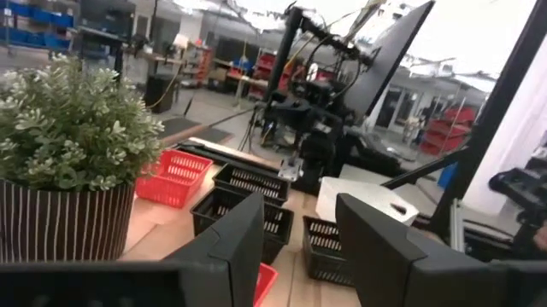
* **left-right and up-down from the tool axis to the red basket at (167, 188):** left by 19 centimetres / down by 15 centimetres
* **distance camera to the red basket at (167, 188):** 46 centimetres
